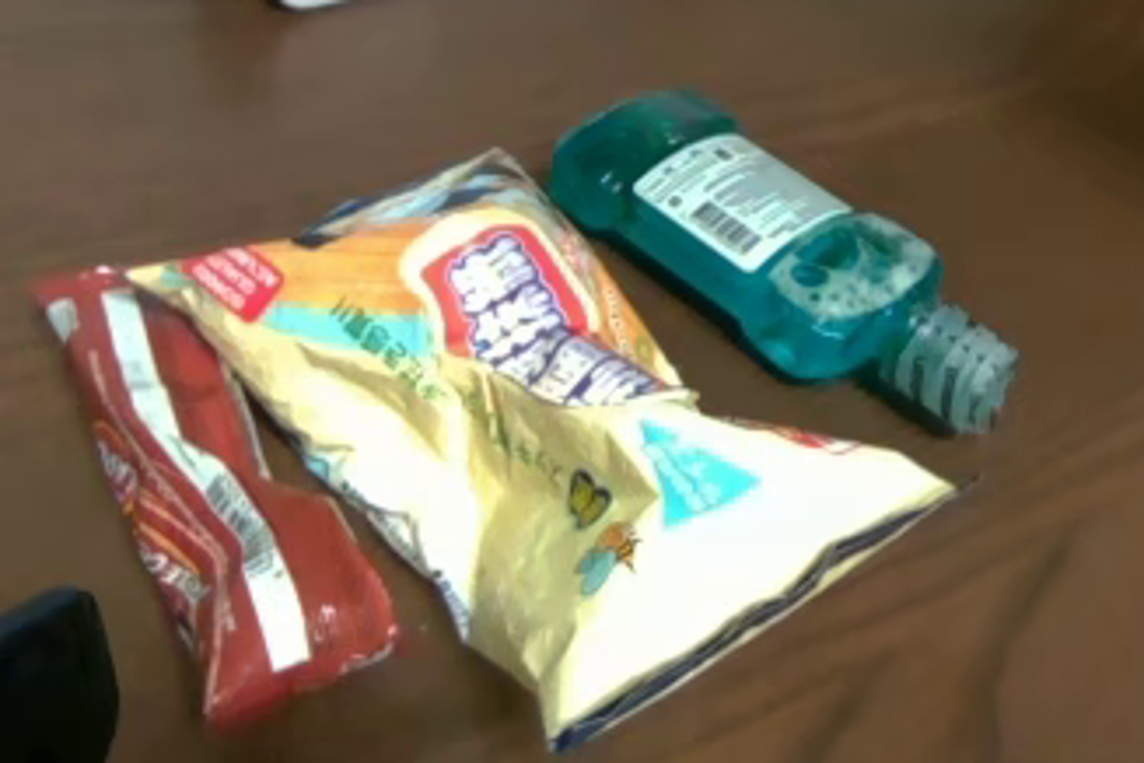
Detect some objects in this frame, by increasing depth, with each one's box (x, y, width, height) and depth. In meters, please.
- red snack wrapper: [35, 270, 360, 458]; 0.257 m
- yellow snack bag: [129, 150, 823, 599]; 0.300 m
- green mouthwash bottle: [549, 91, 466, 343]; 0.361 m

